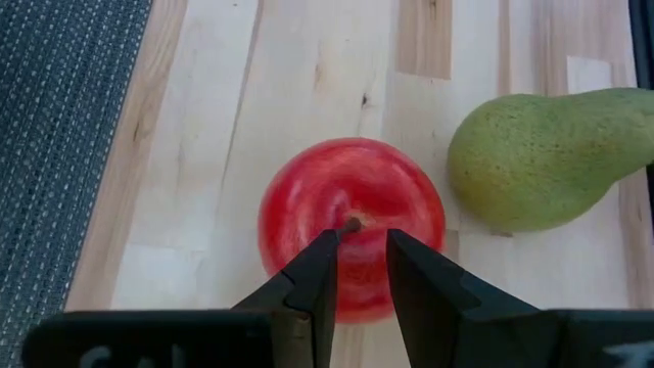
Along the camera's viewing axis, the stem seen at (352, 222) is 12.8 centimetres out.
